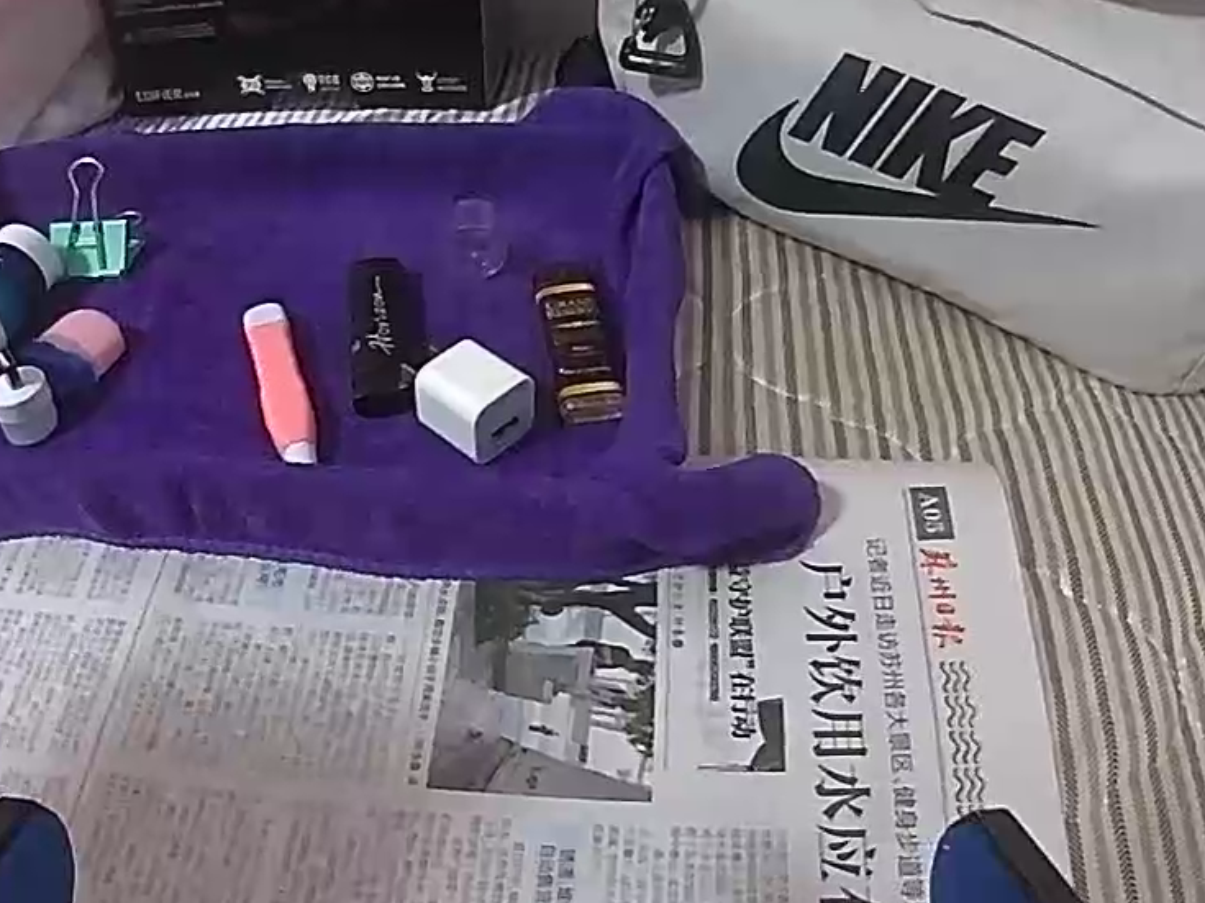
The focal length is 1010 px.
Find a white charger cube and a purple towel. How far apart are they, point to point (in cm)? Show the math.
White charger cube: pixel (469, 395), depth: about 31.6 cm
Purple towel: pixel (259, 210), depth: about 43.4 cm
Offset across the image: about 14.3 cm
Depth offset = 43.4 - 31.6 = 11.8 cm
Straight-line distance = sqrt(offset across the image^2 + depth offset^2) = sqrt(14.3^2 + 11.8^2) = 18.5 cm
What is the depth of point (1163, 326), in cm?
32.1
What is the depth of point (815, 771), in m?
0.258
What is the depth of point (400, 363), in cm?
35.0
